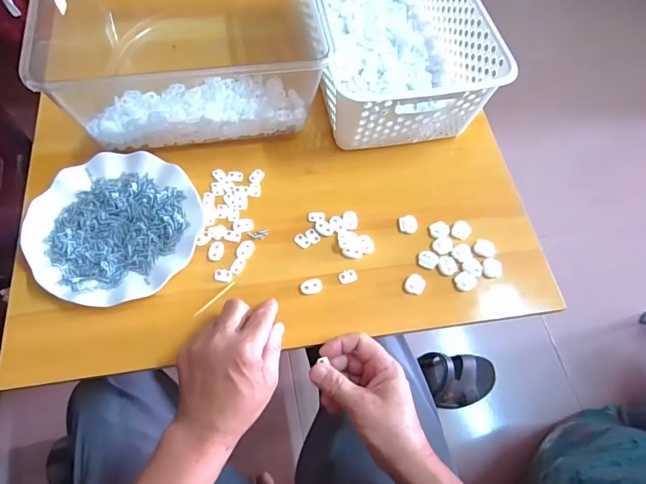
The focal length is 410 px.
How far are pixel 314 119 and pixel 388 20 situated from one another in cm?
17.8

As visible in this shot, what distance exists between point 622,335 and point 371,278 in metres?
0.90

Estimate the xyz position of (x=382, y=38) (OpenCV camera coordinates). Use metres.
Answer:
(0.079, -0.275, 0.560)

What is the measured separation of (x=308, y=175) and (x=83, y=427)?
1.321 feet

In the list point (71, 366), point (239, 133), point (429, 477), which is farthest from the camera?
point (239, 133)

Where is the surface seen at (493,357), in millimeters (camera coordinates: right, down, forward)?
(452, 307, 1140)

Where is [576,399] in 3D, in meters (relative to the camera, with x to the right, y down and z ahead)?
(0.552, 0.343, 0.948)

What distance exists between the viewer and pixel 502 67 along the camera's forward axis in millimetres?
482

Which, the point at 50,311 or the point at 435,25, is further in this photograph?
the point at 435,25

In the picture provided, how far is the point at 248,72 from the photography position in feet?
1.90

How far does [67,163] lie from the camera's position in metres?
0.51

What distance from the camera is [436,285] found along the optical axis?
47.8 centimetres

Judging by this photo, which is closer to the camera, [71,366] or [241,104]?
[71,366]

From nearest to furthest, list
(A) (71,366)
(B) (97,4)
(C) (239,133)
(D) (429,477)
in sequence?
(D) (429,477) < (A) (71,366) < (C) (239,133) < (B) (97,4)

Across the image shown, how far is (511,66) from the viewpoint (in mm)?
468

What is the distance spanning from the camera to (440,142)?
0.57 metres

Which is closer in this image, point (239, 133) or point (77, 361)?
point (77, 361)

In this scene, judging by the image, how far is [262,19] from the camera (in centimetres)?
61.2

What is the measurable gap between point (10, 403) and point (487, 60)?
1.04 meters

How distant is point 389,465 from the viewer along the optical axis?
0.37 m

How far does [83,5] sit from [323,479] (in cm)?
70.8

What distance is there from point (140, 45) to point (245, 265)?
372mm

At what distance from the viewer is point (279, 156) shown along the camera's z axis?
1.741ft
